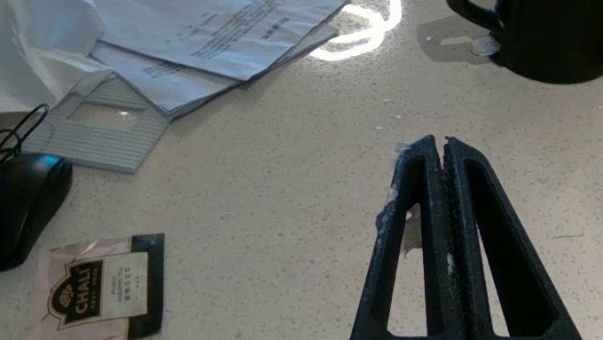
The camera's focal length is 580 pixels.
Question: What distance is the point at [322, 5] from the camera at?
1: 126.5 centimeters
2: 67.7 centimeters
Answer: 2: 67.7 centimeters

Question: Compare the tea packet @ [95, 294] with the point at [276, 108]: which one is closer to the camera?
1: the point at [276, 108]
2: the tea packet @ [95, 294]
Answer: 2: the tea packet @ [95, 294]

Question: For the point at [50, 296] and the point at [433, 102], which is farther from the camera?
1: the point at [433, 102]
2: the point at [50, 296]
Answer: 1: the point at [433, 102]

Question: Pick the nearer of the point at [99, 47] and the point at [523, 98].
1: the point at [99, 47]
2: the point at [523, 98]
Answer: 2: the point at [523, 98]

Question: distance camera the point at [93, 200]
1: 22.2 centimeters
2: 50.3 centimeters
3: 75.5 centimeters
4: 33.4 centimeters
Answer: 2: 50.3 centimeters

